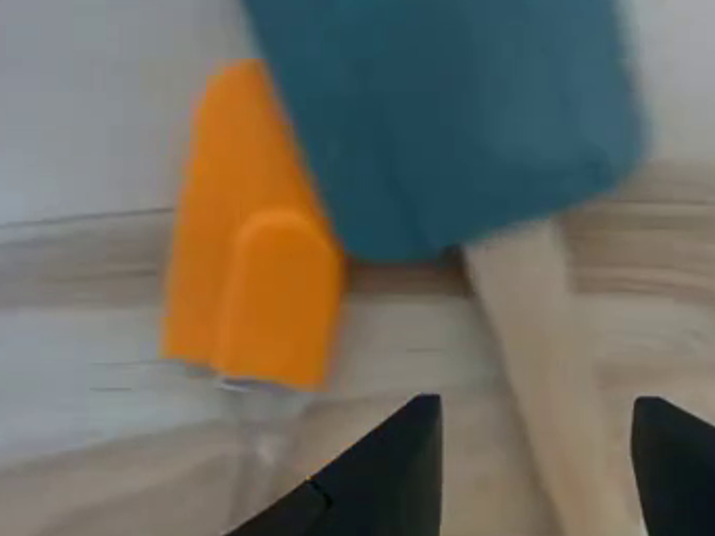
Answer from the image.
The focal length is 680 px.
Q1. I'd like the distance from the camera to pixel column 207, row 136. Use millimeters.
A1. 128 mm

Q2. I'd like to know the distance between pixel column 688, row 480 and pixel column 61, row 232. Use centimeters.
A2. 11.8 cm

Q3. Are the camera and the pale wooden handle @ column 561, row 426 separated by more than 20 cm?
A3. No

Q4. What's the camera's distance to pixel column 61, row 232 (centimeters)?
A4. 13.8 cm

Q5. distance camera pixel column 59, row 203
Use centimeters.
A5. 13.6 cm

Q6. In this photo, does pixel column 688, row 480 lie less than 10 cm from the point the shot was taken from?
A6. Yes

